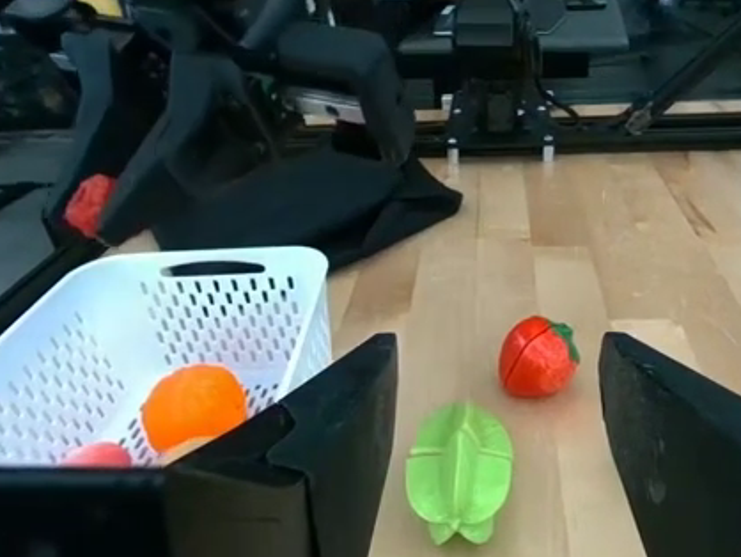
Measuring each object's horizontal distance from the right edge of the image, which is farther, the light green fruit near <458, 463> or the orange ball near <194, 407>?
the orange ball
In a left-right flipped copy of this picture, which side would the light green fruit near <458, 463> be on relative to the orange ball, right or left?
left
